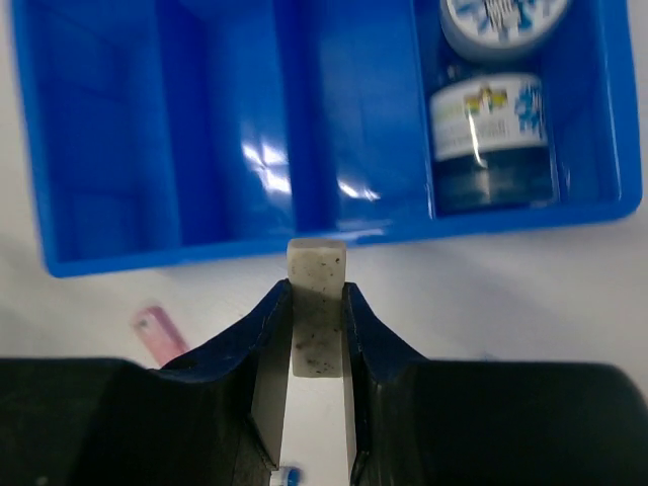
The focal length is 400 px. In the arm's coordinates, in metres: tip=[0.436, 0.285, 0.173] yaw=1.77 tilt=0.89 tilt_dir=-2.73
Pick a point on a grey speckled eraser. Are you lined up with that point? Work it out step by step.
Grey speckled eraser: at (316, 260)
Spot straight below the gripper: (317, 291)
Gap right in the image ≈ 0.004 m
Gap up in the image ≈ 0.013 m
Image right, in the arm's axes = (cos(yaw), sin(yaw)) = (cos(1.77), sin(1.77)) = (-0.198, 0.980)
Image up, in the arm's axes = (-sin(yaw), cos(yaw)) = (-0.980, -0.198)
Move = gap right * image right + gap up * image up = 0.004 * (-0.198, 0.980) + 0.013 * (-0.980, -0.198) = (-0.014, 0.001) m
New position = tip + move = (0.436, 0.285) + (-0.014, 0.001) = (0.422, 0.286) m
Length of the move = sqrt((-0.014)^2 + 0.001^2) = 0.014 m
Lined up (within 0.02 m)? 0.014 < 0.02, so yes
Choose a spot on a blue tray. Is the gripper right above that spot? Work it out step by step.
Blue tray: at (204, 129)
Spot straight below the gripper: (317, 291)
Gap right in the image ≈ -0.130 m
Gap up in the image ≈ 0.103 m
Image right, in the arm's axes = (cos(yaw), sin(yaw)) = (cos(1.77), sin(1.77)) = (-0.198, 0.980)
Image up, in the arm's axes = (-sin(yaw), cos(yaw)) = (-0.980, -0.198)
Move = gap right * image right + gap up * image up = -0.130 * (-0.198, 0.980) + 0.103 * (-0.980, -0.198) = (-0.075, -0.148) m
New position = tip + move = (0.436, 0.285) + (-0.075, -0.148) = (0.361, 0.137) m
Length of the move = sqrt((-0.075)^2 + (-0.148)^2) = 0.166 m
Lined up (within 0.02 m)? 0.166 >= 0.02, so no
